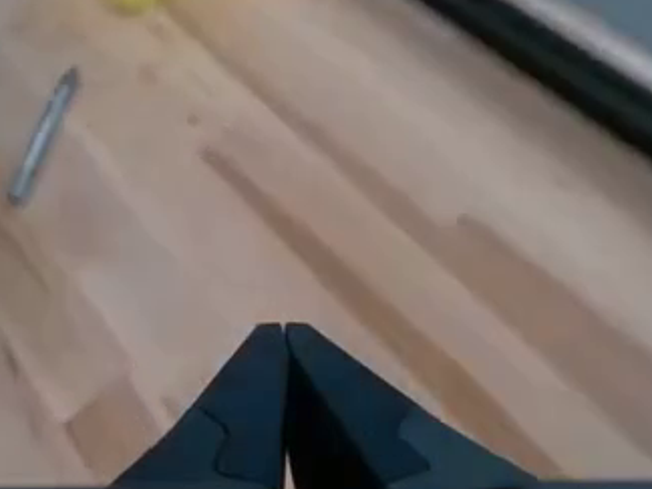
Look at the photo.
In the comparison between point [634, 7] and point [566, 349], the closer to the camera is point [566, 349].
Point [314, 31] appears at a camera distance of 36.0 centimeters.
Between point [343, 93] and point [371, 397], the one more in the foreground is point [371, 397].
The estimated distance from point [496, 67] to point [314, 31] is 9.7 centimeters.
Point [335, 33] is at a depth of 35.8 centimeters.
The z-distance from the camera to point [496, 67] is 33.9 centimeters.
